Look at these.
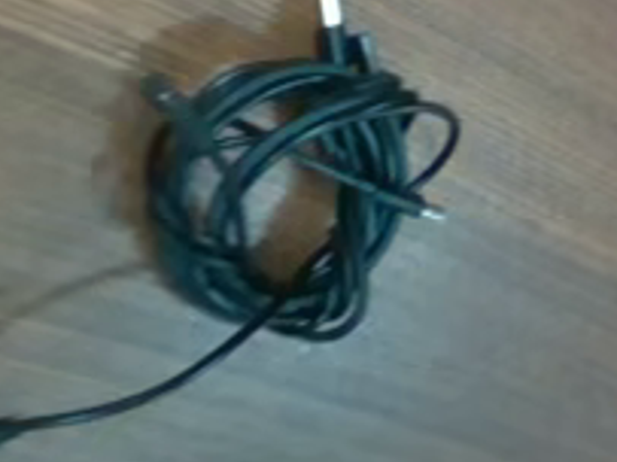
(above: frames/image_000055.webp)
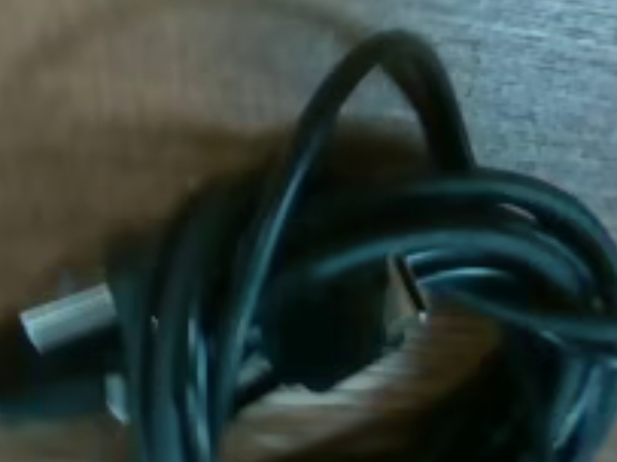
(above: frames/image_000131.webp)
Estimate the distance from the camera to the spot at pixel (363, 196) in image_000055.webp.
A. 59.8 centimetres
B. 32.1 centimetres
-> B.
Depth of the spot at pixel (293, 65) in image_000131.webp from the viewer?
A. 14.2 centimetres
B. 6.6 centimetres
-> A.
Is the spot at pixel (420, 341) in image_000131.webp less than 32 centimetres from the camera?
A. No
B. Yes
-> B.
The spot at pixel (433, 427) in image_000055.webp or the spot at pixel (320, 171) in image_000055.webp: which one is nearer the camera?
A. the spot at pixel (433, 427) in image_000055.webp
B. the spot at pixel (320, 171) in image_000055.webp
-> B.
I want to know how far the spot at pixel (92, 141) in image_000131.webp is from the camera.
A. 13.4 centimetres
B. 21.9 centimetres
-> A.
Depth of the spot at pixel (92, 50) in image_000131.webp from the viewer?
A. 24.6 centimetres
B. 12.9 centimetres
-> B.
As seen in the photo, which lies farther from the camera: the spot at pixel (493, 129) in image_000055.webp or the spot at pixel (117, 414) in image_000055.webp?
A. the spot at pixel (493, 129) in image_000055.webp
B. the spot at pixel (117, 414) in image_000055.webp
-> A.
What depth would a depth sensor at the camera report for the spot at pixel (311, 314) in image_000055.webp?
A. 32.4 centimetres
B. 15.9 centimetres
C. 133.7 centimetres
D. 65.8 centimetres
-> A.
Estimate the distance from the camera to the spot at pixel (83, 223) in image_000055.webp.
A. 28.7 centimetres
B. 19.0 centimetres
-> A.
